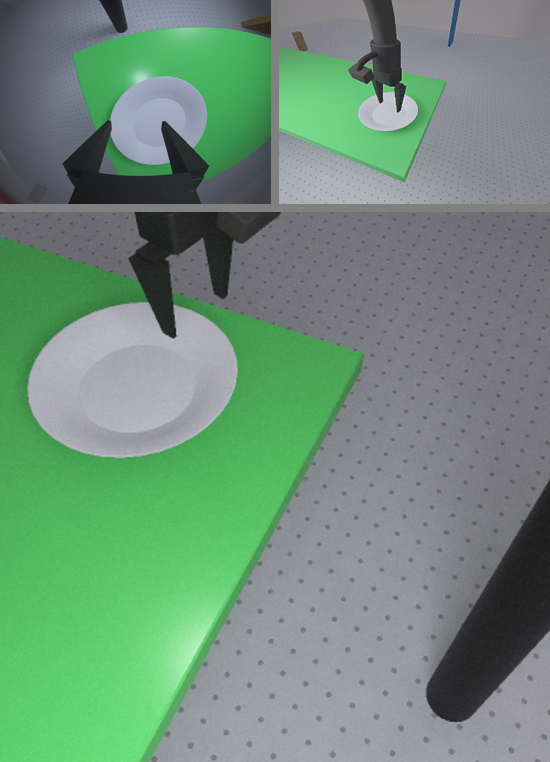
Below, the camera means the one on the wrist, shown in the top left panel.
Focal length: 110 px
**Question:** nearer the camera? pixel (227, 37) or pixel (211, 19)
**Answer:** pixel (227, 37)

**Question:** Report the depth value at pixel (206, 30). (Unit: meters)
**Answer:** 0.182

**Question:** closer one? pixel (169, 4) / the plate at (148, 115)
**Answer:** plate at (148, 115)

